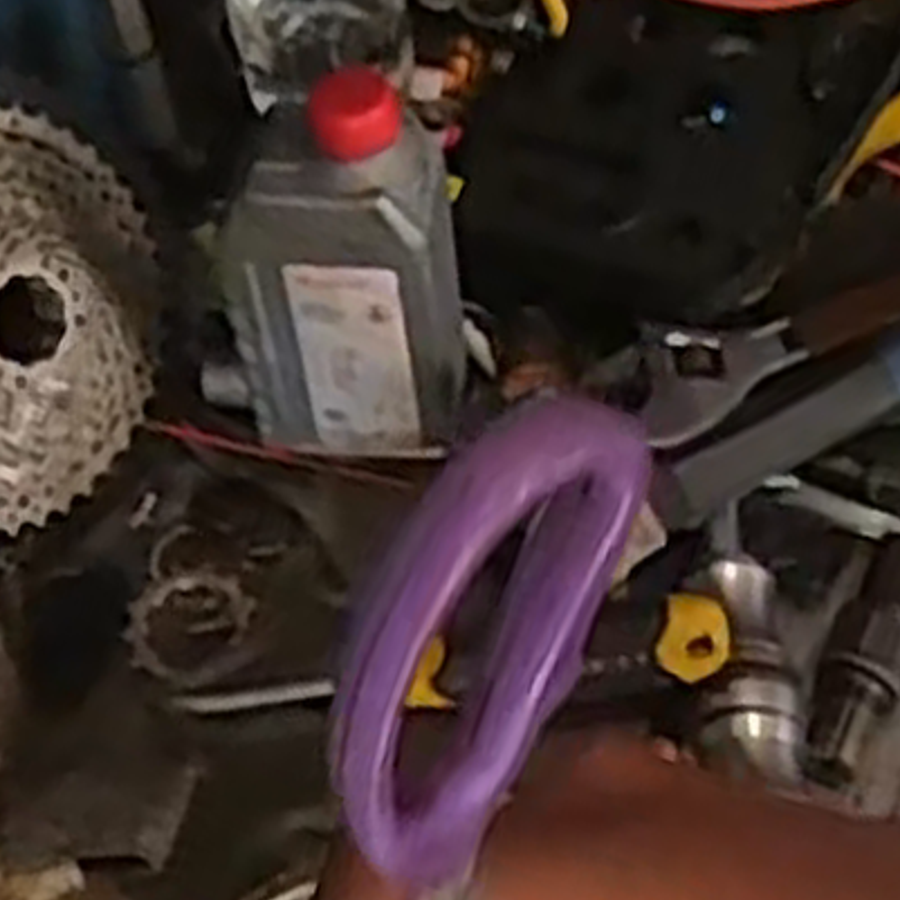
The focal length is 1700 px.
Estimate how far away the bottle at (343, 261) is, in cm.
64.2
